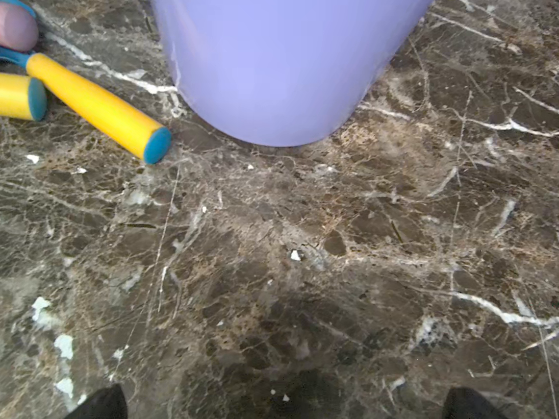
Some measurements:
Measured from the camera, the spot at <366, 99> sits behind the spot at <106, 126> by 73 mm.
